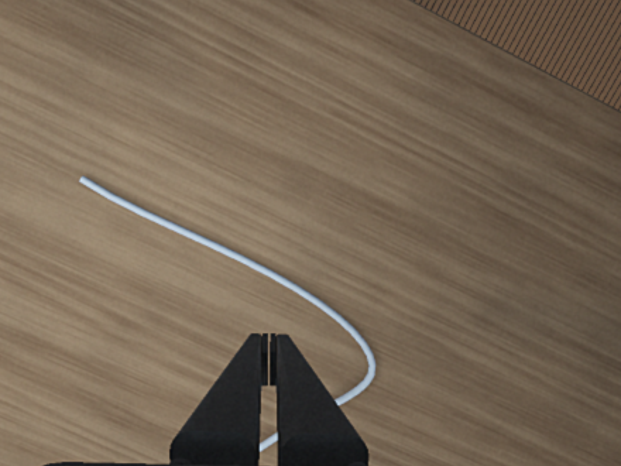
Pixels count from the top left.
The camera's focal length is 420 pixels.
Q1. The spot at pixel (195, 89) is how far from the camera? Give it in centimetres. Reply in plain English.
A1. That's 24.5 cm.

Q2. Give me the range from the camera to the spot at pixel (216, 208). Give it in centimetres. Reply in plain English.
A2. The spot at pixel (216, 208) sits about 25.7 cm away.

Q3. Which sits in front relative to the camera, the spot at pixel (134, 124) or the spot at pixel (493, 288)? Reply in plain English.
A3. the spot at pixel (134, 124)

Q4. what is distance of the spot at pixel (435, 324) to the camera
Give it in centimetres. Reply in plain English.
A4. Close to 28.5 cm.

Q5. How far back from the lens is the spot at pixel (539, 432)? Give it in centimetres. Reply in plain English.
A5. It's roughly 30.6 cm from the lens.

